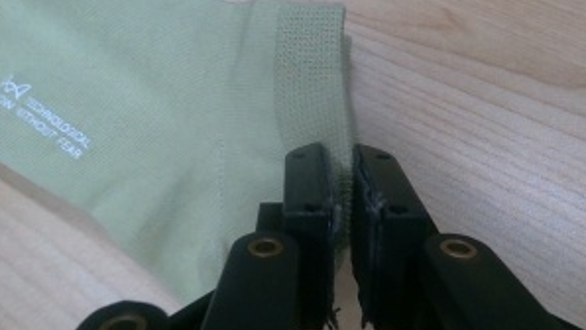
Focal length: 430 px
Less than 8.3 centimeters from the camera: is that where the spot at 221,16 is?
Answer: Nope.
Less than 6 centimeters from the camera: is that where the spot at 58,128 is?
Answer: Nope.
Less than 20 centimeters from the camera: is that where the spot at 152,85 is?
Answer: Yep.
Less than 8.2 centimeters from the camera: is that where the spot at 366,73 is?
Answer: Nope.
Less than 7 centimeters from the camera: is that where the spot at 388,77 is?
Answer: Nope.
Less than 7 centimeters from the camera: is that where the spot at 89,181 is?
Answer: Nope.
